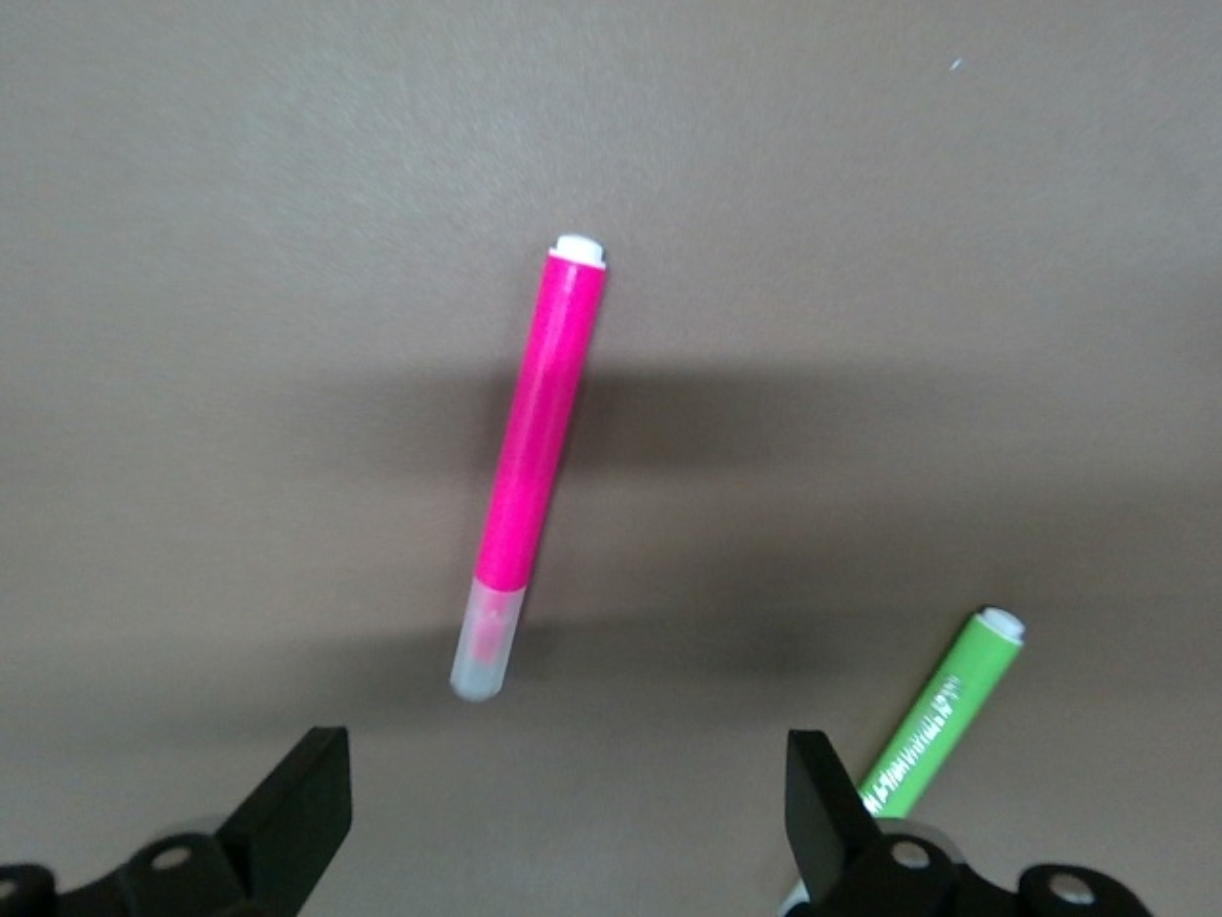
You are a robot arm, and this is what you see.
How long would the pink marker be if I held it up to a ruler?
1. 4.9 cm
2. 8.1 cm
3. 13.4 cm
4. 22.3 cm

3

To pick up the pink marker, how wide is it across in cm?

1.6 cm

